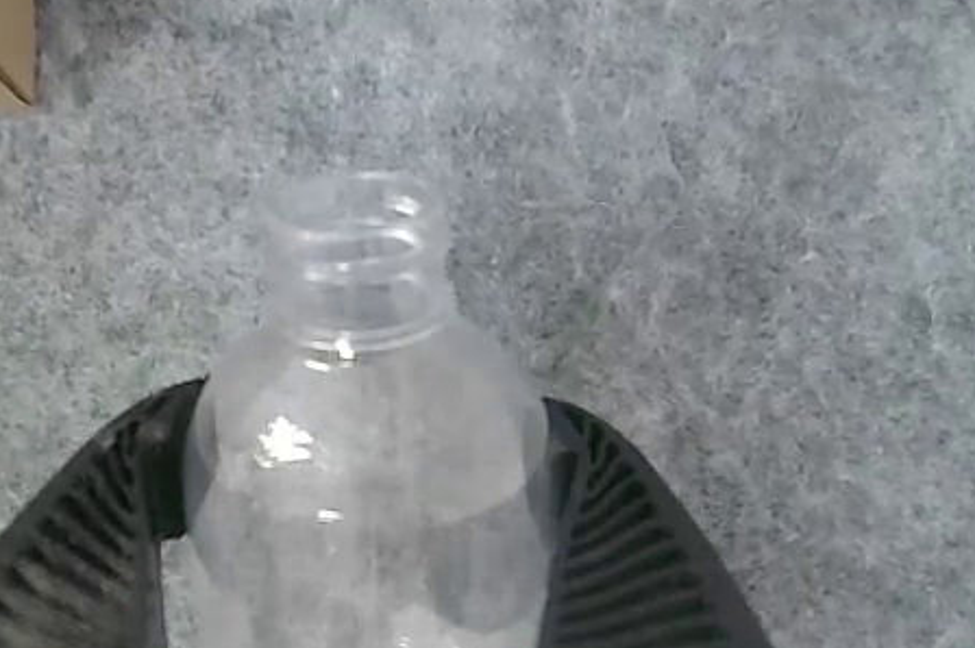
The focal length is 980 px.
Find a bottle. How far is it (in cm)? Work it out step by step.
Position in the image: (371, 514)
Edge pixels: (186, 478), (547, 478)
Apparent size = 547 − 186 = 361 px
Real size ≈ 4.6 cm
Distance = focal length × real size / apparent size = 980 × 4.6 / 361 = 12.5 cm
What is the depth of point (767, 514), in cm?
19.6
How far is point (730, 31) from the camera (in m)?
0.21
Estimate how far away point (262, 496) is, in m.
0.13
